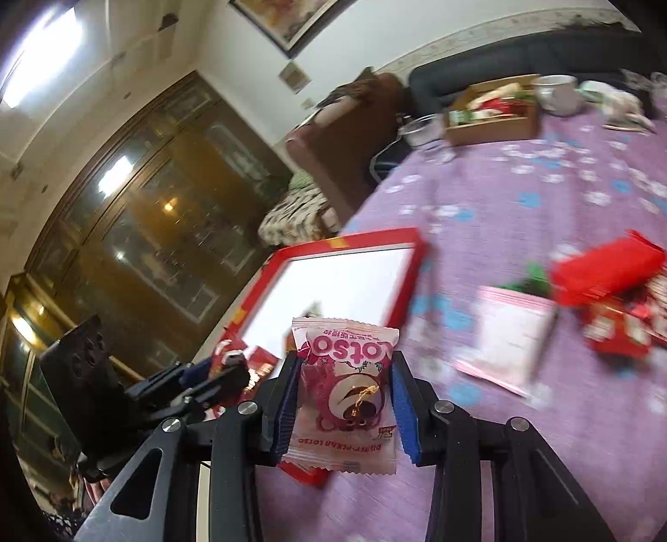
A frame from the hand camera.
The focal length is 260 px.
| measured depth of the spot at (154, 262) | 2.48 m. |
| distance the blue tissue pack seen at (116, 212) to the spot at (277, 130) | No blue tissue pack in view. |
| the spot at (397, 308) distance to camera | 0.22 m. |
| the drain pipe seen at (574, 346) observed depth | Can't see any drain pipe. |
